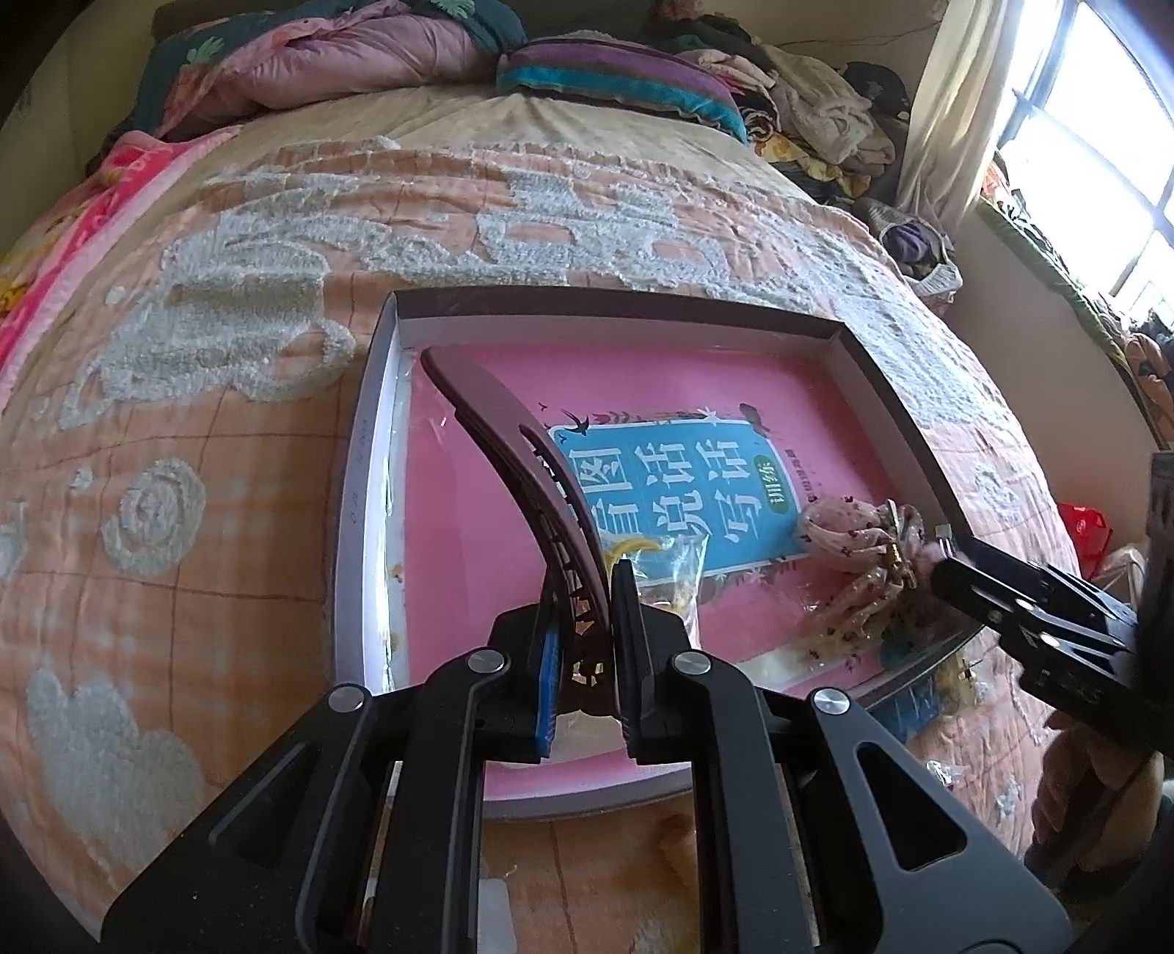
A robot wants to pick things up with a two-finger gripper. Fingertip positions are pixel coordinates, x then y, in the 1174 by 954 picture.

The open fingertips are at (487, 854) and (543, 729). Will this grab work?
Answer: Yes

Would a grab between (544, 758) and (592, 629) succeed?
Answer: No

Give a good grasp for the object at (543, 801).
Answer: [[569, 751], [583, 834]]

